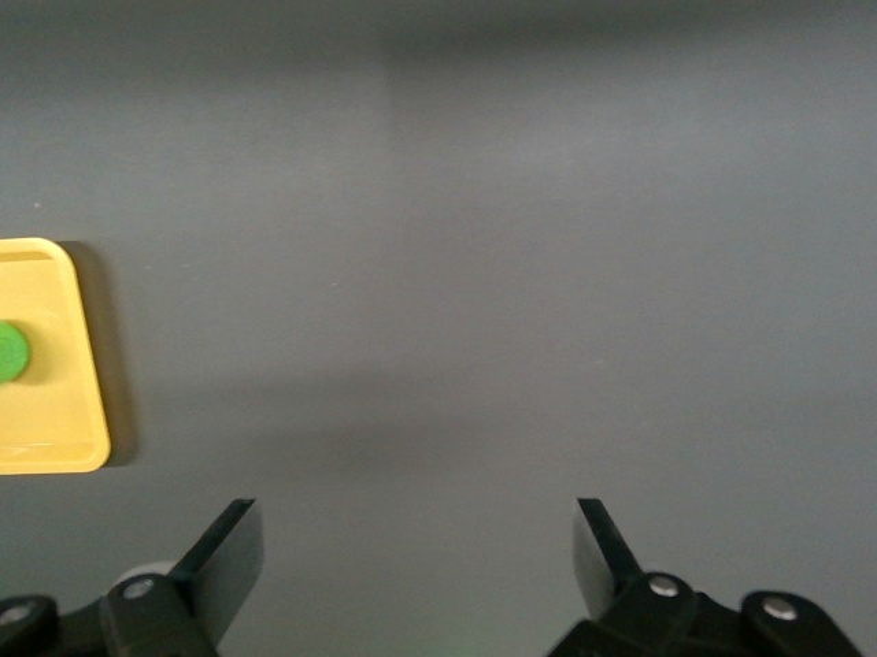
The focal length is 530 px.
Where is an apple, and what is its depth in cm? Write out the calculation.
Pixel: (13, 352)
Edges: (15, 326), (15, 378)
Size in pixels = 378 - 326 = 52 px
Real size ≈ 5.8 cm
Distance = focal length * real size / size in pixels = 530 * 5.8 / 52 = 59.1 cm
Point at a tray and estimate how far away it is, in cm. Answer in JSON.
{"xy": [48, 423], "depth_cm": 61.2}
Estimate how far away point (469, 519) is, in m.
0.606
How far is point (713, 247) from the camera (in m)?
0.528
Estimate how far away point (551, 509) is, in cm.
59.7
